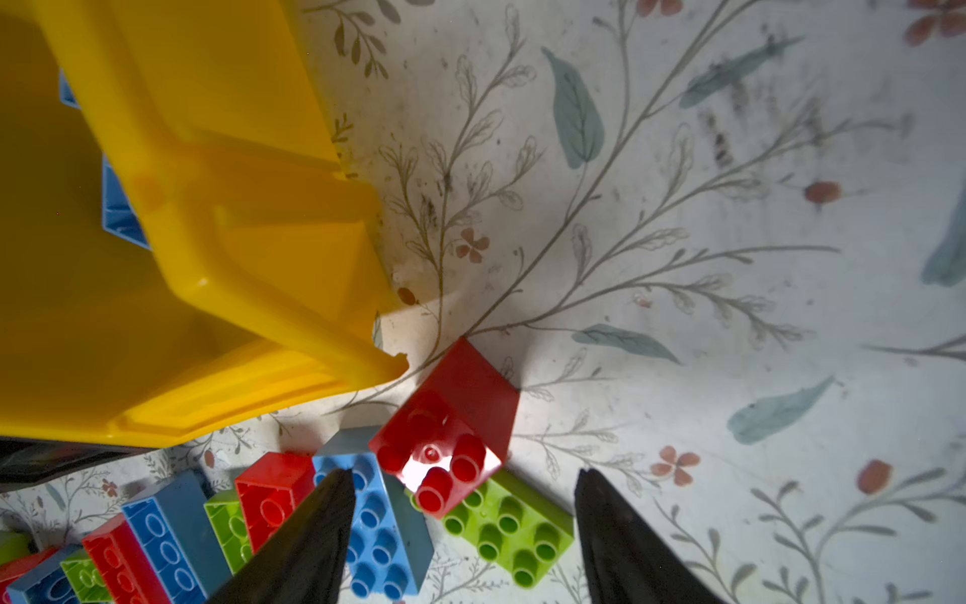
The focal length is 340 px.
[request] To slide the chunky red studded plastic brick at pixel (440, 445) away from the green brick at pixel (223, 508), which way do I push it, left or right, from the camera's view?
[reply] Right.
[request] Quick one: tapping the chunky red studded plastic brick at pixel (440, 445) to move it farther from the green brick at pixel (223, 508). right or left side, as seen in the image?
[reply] Left.
